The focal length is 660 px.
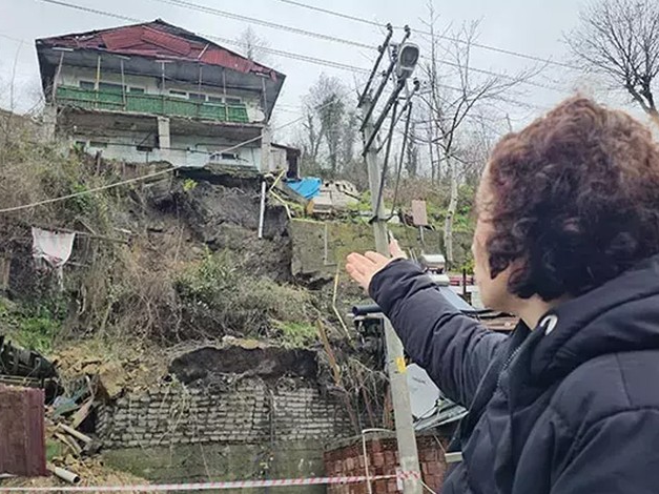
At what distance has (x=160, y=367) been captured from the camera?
37.8 ft

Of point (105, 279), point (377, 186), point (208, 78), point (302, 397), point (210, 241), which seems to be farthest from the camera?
point (208, 78)

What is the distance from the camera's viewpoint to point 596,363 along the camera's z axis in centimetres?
89

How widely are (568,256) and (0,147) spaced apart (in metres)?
17.4

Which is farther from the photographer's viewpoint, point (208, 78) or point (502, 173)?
point (208, 78)

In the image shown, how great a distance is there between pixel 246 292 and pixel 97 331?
314 centimetres

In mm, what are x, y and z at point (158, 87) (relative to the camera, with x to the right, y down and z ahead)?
(-6686, -6215, 25670)

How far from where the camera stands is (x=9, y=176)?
47.1 ft

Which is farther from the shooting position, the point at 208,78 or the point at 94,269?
the point at 208,78

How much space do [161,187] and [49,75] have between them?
428 inches

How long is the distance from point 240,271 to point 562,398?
1493cm

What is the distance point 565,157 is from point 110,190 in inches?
651

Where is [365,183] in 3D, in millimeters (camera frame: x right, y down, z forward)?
(1621, -2883, 29737)

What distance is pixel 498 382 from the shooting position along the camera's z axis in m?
1.19

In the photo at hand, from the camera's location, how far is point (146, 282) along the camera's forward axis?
1387 centimetres

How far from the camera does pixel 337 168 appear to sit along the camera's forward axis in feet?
111

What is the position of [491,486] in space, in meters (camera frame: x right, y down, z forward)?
(0.26, 0.38, 1.04)

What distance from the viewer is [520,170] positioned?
1165 millimetres

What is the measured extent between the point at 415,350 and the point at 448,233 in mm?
17857

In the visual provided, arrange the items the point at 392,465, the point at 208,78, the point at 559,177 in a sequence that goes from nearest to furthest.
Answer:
1. the point at 559,177
2. the point at 392,465
3. the point at 208,78

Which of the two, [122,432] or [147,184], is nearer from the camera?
[122,432]

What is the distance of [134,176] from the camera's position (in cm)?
1780

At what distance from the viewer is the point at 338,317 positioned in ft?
48.3
